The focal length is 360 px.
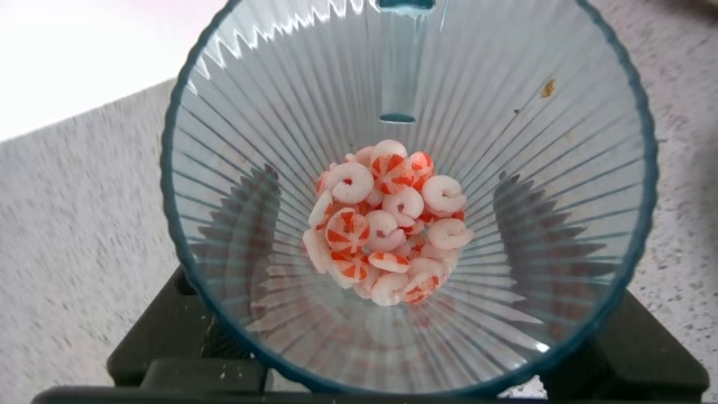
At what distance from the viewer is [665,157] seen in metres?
0.218

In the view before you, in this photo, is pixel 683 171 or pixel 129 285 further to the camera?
pixel 129 285

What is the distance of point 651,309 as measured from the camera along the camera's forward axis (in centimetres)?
20.4

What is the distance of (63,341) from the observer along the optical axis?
0.946 ft

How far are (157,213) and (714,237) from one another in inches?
14.75

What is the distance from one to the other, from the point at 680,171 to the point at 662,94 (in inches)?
1.98

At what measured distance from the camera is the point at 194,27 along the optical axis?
28.0cm

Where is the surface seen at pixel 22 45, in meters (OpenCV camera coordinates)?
(-0.244, -0.115, 0.266)

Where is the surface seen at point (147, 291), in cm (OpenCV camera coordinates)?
(-16.0, 7.1, 28.1)

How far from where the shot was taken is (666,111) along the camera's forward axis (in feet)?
0.734

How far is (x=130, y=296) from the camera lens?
283mm

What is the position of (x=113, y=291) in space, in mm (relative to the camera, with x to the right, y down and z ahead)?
(-191, 72, 288)

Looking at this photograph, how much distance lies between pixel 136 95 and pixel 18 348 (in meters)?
0.233

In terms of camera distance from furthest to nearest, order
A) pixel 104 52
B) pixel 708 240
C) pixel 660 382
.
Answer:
pixel 104 52 → pixel 708 240 → pixel 660 382

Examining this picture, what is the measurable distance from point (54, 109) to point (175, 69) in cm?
12.3

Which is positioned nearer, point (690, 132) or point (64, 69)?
point (690, 132)

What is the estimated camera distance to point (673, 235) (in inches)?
8.22

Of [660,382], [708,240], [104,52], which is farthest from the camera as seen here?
[104,52]

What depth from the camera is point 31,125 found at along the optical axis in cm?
34.3

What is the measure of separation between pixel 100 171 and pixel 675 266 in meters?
0.427

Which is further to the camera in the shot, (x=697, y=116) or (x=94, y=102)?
(x=94, y=102)

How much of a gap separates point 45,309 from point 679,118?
0.485 meters

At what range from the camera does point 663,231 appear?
8.28 inches
